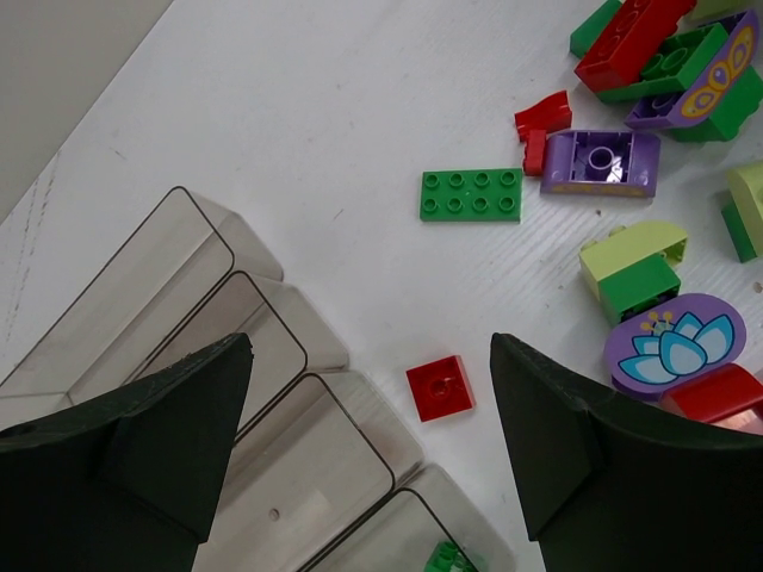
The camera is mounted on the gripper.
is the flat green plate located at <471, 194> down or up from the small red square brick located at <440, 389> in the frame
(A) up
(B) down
A
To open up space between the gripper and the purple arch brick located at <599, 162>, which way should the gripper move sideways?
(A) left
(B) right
A
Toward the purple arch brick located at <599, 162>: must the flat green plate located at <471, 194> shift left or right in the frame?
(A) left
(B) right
B
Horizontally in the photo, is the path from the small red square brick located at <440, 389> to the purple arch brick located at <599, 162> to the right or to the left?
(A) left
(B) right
B
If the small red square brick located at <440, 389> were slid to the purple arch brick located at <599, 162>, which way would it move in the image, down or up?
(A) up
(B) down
A
